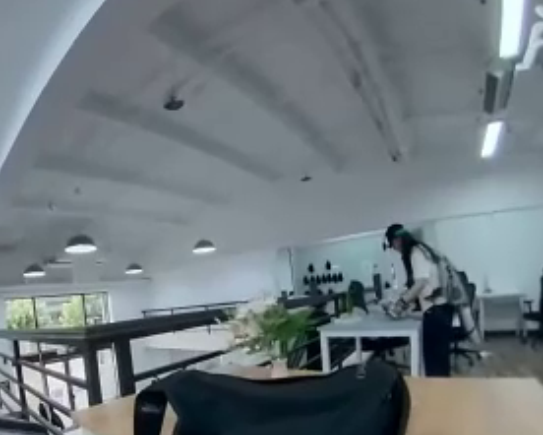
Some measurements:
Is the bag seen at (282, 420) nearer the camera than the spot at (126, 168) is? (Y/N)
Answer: Y
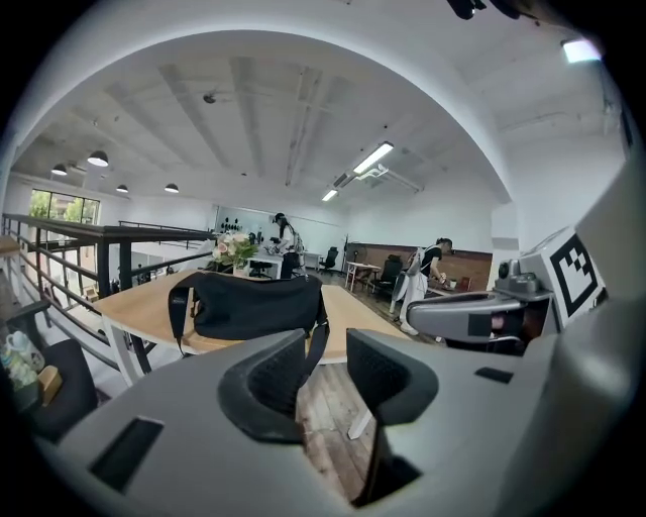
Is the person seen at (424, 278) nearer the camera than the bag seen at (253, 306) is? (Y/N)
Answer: N
